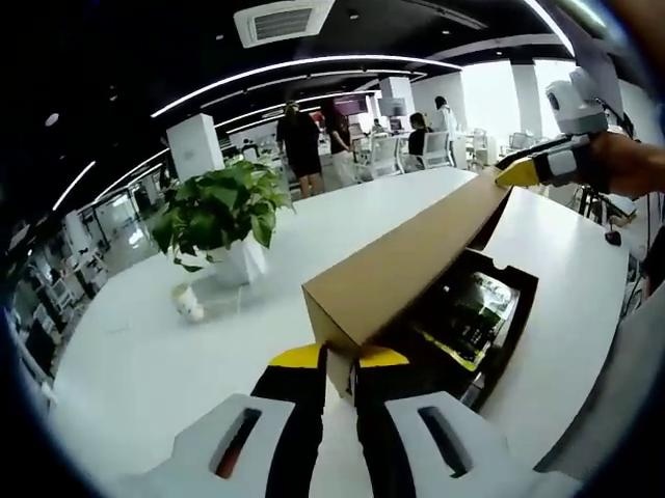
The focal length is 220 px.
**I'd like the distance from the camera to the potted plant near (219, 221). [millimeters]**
403 mm

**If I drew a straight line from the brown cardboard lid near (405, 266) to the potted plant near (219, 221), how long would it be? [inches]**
16.2 in

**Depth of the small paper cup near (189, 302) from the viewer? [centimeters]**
40.1 cm

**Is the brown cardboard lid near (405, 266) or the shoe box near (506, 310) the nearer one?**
the brown cardboard lid

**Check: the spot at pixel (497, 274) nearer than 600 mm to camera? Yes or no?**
yes

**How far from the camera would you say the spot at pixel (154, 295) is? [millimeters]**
556 mm

